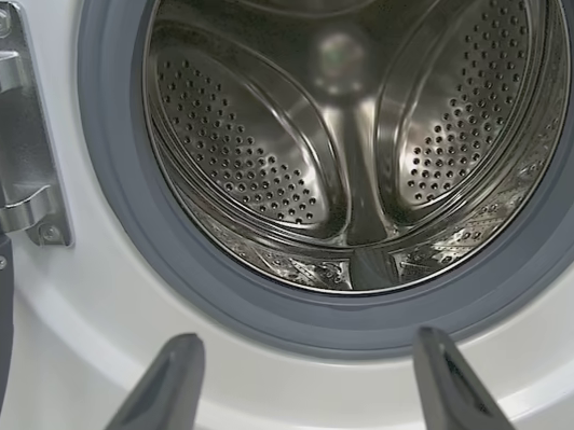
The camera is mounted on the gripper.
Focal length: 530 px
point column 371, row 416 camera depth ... 39.0 cm
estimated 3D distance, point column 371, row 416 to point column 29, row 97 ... 30.8 cm
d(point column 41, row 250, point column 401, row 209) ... 41.9 cm
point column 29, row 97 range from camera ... 29.1 cm
